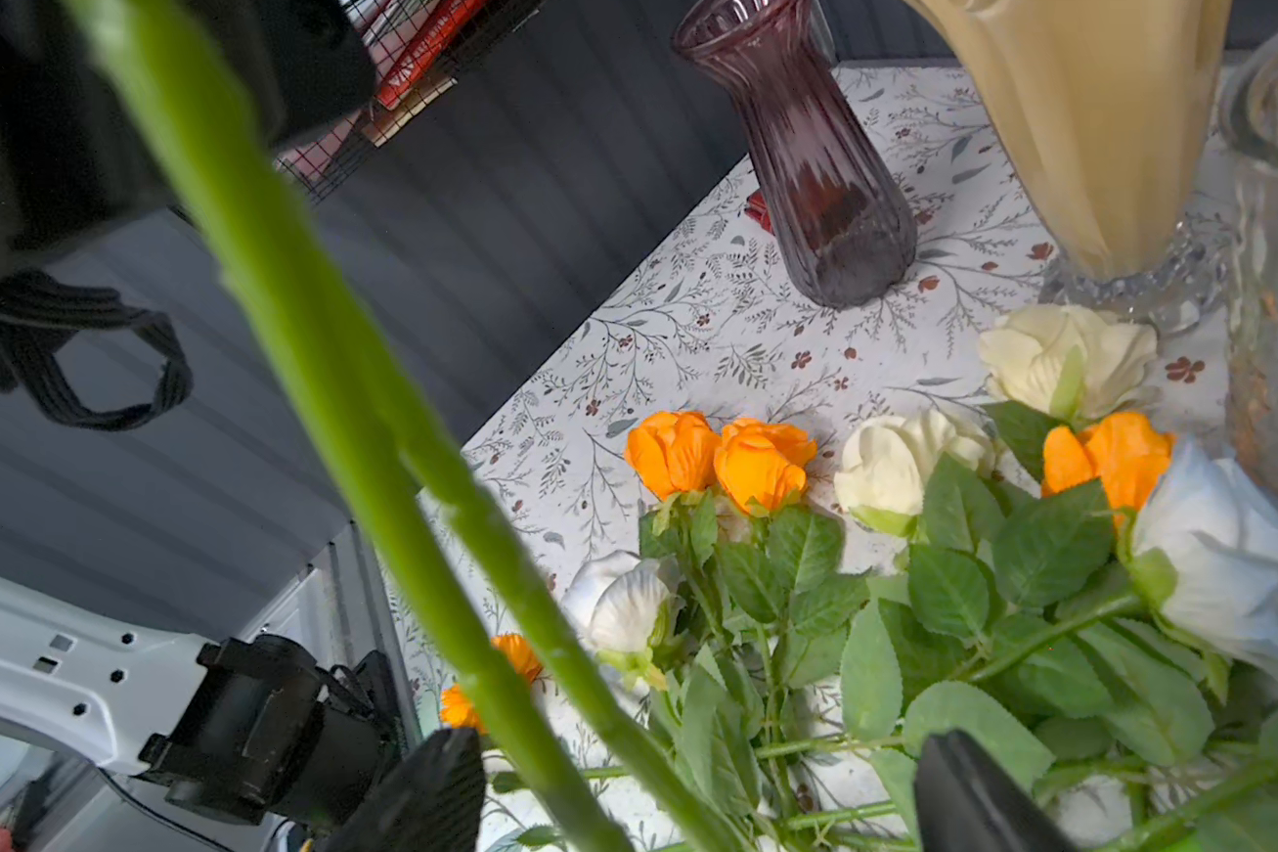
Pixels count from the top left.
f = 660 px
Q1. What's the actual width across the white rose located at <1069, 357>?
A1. Roughly 5.6 centimeters.

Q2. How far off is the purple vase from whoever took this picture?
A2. Roughly 44.1 centimeters.

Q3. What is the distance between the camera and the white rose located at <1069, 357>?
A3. Roughly 33.1 centimeters.

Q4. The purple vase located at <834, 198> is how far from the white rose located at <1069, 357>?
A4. Roughly 18.0 centimeters.

